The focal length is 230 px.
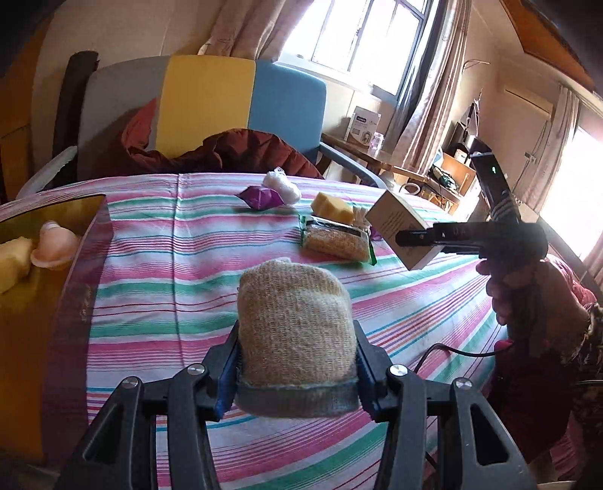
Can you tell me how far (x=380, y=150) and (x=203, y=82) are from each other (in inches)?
49.96

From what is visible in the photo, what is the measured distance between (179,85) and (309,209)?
80.0 cm

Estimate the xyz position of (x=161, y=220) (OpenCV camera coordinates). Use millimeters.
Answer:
(-177, -56, 264)

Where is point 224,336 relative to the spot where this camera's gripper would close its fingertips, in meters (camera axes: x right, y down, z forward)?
(-0.057, 0.024, 0.041)

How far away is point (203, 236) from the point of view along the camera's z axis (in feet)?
0.864

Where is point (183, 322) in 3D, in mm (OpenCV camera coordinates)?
(-93, 49, 170)

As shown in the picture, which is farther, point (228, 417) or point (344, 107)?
point (344, 107)

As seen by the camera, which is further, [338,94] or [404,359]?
[338,94]

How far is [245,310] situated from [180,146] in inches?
36.66

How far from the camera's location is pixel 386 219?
272mm

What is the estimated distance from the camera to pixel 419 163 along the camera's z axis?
151.3 cm

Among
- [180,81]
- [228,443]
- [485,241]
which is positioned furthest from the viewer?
[180,81]

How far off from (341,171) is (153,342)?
66.61 inches

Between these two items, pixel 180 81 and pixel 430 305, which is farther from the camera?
pixel 180 81

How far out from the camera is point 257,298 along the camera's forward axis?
0.101 metres

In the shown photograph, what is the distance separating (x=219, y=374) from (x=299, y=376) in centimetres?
3.0

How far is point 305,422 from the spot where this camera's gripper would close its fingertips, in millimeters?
75

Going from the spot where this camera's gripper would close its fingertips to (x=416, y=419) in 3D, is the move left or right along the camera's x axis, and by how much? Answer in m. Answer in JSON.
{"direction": "right", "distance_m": 0.035}

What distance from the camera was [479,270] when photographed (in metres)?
0.197

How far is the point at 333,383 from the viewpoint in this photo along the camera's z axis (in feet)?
0.262

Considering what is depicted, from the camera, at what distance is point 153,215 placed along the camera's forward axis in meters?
0.269

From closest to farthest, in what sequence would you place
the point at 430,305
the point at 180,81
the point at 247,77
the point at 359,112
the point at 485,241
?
the point at 485,241
the point at 430,305
the point at 180,81
the point at 247,77
the point at 359,112

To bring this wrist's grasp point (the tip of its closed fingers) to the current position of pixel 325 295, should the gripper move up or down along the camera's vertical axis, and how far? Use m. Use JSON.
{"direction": "up", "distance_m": 0.020}

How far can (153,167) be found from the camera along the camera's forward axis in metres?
0.525

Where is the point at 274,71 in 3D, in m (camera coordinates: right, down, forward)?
(-0.094, -0.842, 0.753)

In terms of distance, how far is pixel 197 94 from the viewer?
0.670 metres

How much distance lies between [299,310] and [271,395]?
0.122 ft
